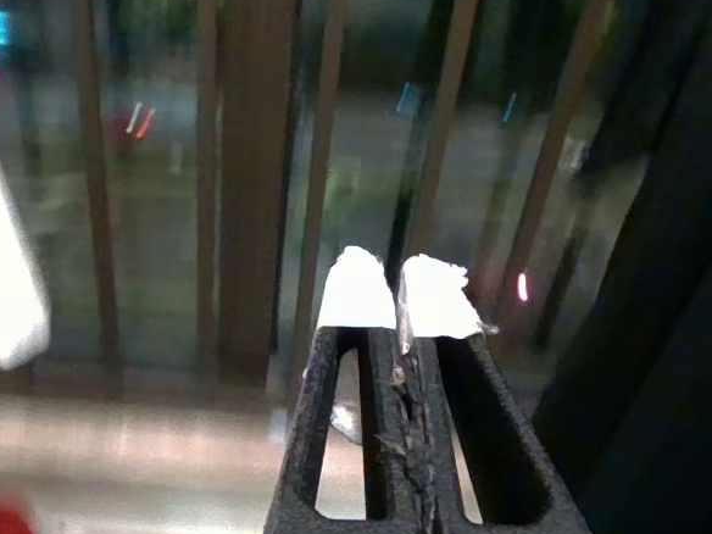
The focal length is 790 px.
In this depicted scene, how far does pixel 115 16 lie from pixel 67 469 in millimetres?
651

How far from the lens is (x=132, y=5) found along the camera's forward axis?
0.837 m

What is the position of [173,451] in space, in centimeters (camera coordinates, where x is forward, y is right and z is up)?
(110.1, -26.1, -26.5)

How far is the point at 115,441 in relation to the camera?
110.1 cm

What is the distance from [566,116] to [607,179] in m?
0.101

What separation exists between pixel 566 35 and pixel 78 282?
2.328 feet

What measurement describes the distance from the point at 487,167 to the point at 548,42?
158 millimetres

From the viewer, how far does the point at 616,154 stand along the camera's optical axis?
3.047 ft

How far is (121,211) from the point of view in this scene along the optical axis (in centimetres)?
100.6

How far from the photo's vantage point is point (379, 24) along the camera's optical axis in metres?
0.839

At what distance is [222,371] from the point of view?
1.147 metres

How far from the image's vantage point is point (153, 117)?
0.923 meters

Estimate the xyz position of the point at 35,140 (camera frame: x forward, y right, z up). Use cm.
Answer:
(94.6, -39.0, 15.3)

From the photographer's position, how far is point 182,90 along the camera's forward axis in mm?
900

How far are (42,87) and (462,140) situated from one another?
491 mm

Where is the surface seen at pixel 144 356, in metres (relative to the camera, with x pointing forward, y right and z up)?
(1.149, -0.315, -0.134)

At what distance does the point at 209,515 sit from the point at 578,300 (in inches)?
25.53

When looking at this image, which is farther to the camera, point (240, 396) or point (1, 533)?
point (240, 396)

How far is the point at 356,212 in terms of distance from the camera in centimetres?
98.2

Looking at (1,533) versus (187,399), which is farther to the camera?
(187,399)
